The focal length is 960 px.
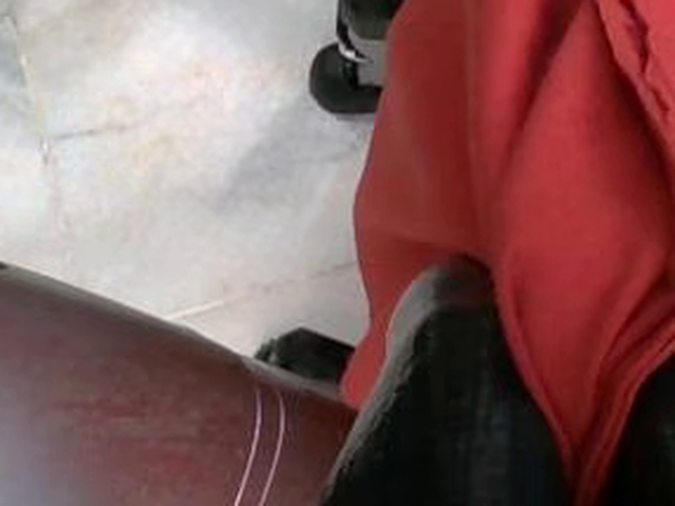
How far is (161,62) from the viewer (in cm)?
80.1

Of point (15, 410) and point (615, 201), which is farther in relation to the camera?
point (15, 410)

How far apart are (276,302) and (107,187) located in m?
0.165

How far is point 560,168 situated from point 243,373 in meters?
0.262

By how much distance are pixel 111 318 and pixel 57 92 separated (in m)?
0.568

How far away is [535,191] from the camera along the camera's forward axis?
0.065m

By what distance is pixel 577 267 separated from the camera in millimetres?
63

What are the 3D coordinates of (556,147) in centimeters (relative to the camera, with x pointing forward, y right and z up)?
(6.6, 1.5, 0.7)

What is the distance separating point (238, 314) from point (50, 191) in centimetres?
18.1

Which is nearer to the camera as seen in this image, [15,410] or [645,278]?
[645,278]

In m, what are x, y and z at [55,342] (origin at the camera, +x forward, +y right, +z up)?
(0.261, -0.074, -0.024)

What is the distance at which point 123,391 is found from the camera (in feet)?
0.890

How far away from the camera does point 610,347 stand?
0.061 metres

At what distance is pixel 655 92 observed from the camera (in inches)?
2.69

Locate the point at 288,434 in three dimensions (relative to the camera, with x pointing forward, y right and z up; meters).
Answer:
(0.324, -0.016, -0.062)

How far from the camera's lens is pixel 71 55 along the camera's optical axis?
2.658 ft

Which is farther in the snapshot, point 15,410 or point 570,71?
point 15,410

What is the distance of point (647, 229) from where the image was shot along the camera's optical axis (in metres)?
0.065

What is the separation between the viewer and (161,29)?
804 millimetres

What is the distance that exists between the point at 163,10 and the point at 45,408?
0.605 metres

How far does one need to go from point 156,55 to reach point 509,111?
0.762m
